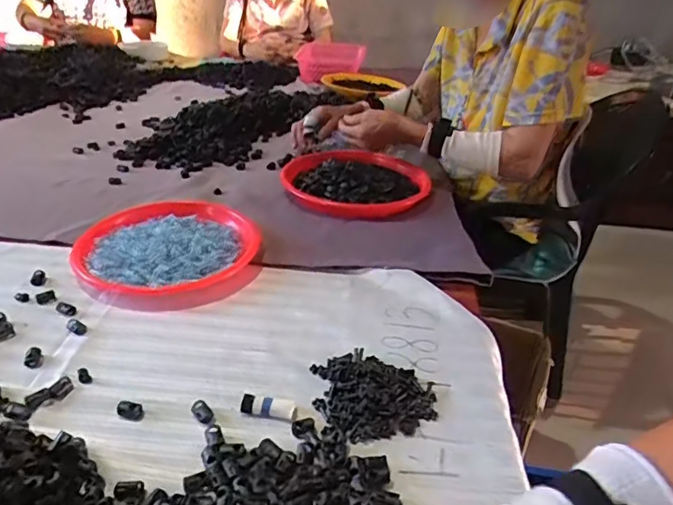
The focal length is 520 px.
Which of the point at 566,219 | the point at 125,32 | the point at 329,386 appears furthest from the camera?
the point at 125,32

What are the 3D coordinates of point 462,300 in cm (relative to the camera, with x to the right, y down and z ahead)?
(14.7, 5.6, 60.9)

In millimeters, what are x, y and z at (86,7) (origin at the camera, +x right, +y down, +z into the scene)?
(-786, -770, 1638)

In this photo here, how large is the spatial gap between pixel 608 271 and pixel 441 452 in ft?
3.168

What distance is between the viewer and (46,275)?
629 mm

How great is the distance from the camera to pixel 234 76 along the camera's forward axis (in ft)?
4.229

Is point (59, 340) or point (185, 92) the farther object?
point (185, 92)

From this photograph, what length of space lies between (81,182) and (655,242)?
3.987 ft

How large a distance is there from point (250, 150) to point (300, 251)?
35.0 cm

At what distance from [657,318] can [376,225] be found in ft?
2.629

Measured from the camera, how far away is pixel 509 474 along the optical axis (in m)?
0.415

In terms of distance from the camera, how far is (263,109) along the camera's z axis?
1039 millimetres

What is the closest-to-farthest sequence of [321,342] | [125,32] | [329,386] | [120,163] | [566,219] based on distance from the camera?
1. [329,386]
2. [321,342]
3. [566,219]
4. [120,163]
5. [125,32]

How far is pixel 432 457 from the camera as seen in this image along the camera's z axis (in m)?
0.432

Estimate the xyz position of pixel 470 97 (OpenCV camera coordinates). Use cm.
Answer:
(19.7, -22.8, 76.5)

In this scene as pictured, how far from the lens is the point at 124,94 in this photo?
1.202 m

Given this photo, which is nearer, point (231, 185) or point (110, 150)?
point (231, 185)

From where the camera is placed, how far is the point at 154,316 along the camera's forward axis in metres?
0.582

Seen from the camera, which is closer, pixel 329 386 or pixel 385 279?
pixel 329 386

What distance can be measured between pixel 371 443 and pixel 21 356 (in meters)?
0.354

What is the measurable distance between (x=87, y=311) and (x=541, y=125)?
23.55 inches

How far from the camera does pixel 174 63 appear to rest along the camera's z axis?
1435mm

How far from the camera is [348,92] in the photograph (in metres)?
1.060
